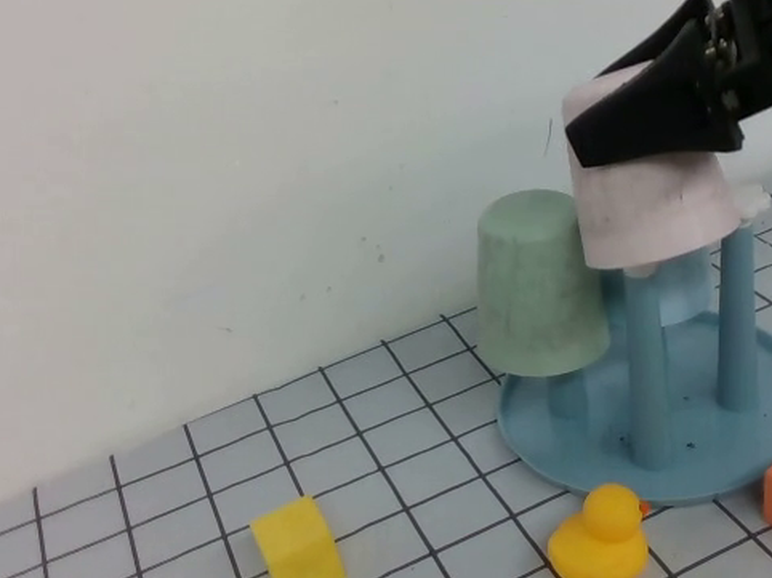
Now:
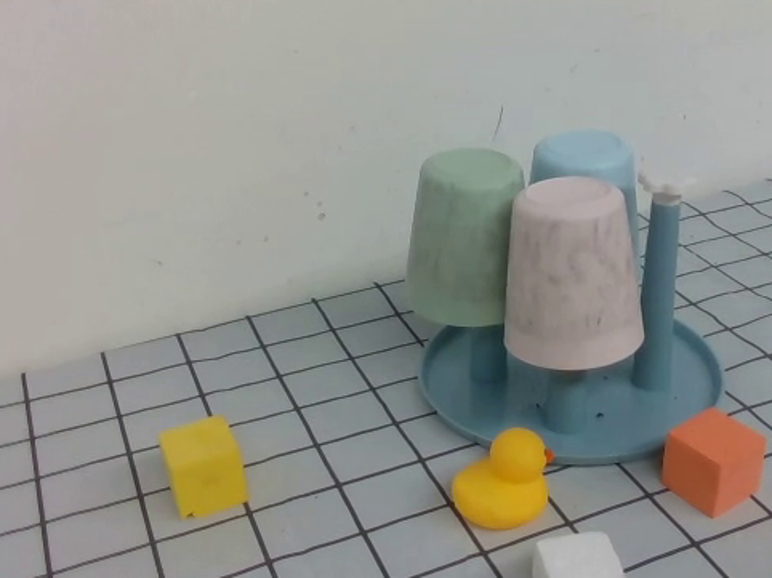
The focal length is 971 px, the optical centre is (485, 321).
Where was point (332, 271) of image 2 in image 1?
[398, 310]
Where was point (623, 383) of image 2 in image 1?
[709, 404]
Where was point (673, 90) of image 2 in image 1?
hidden
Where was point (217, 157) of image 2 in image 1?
[271, 220]
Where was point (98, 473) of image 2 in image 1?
[197, 561]
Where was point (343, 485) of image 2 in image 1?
[438, 553]
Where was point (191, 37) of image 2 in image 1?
[231, 108]
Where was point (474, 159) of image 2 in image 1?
[532, 204]
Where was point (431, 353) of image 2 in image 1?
[508, 393]
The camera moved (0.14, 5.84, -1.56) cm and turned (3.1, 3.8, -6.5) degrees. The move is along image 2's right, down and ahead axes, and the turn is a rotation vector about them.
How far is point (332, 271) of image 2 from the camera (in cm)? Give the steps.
Same point in image 1: (398, 310)
Lens distortion: small
With the camera's turn undone = (398, 310) rotated by (-3.1, -3.8, 6.5) degrees = (331, 349)
Parallax in y = 349 − 271 = 78 px
Pixels from centre = 349 − 321 = 28 px
Depth = (focal length × move down − pixels from centre × move ahead) / parallax = (971 × 5.84 − 28 × (-1.56)) / 78 = (5670.64 − (-43.68)) / 78 = 5714.32 / 78 = 73.3 cm
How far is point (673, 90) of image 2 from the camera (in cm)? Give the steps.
Same point in image 1: hidden, so can't triangulate
Estimated depth ≈ 80.8 cm
